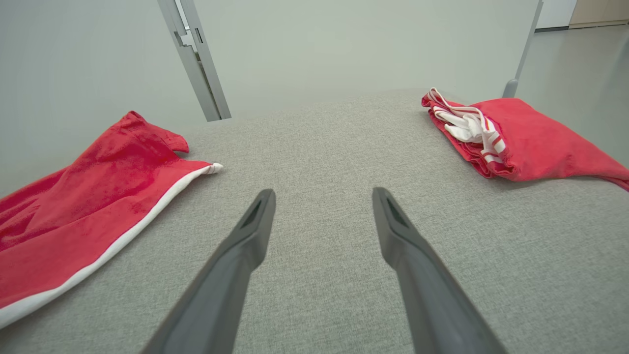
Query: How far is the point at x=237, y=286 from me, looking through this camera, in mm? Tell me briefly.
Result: The point at x=237, y=286 is at a depth of 69 mm.
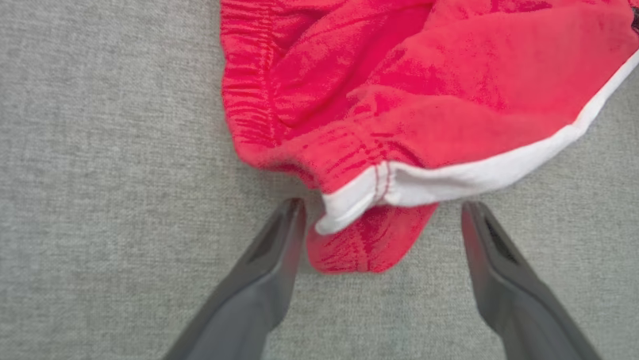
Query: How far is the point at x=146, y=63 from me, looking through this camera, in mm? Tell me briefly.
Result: The point at x=146, y=63 is at a depth of 142 mm.
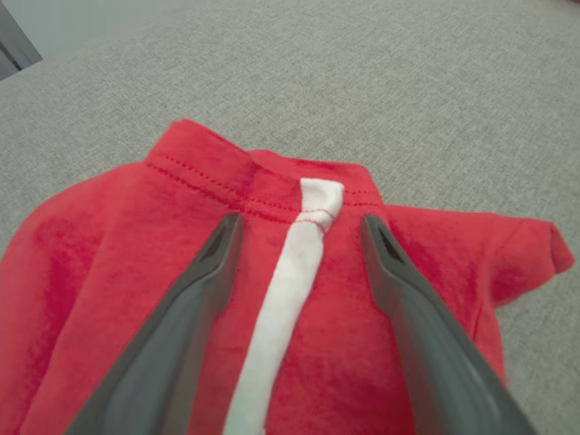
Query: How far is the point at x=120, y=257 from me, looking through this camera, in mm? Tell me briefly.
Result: The point at x=120, y=257 is at a depth of 94 mm.
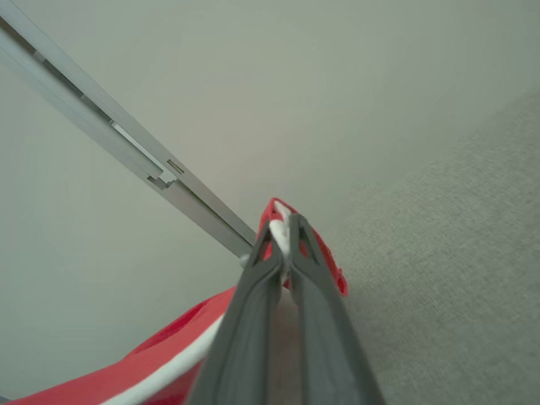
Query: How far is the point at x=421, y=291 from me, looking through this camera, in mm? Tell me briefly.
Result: The point at x=421, y=291 is at a depth of 193 mm.
